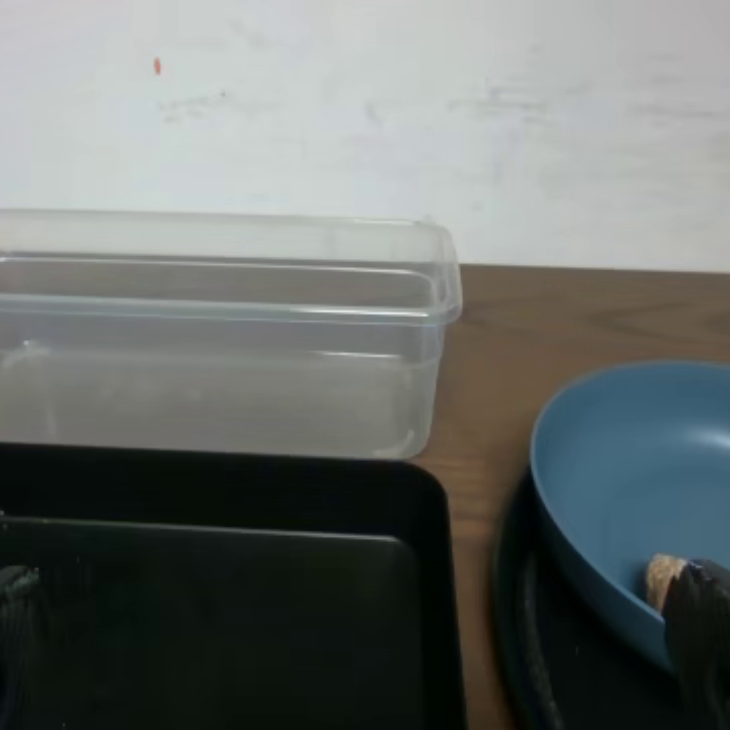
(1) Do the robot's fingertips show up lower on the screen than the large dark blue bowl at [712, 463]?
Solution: yes
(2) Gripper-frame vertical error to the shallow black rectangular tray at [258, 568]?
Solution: down: 14.3 cm
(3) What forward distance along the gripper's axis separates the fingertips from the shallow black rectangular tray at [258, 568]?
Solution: around 15.8 cm
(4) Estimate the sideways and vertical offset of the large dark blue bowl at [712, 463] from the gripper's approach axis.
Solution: right: 19.1 cm / down: 13.2 cm
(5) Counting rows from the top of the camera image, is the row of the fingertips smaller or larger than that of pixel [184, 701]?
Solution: smaller
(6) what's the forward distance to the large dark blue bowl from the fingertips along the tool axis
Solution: around 22.6 cm
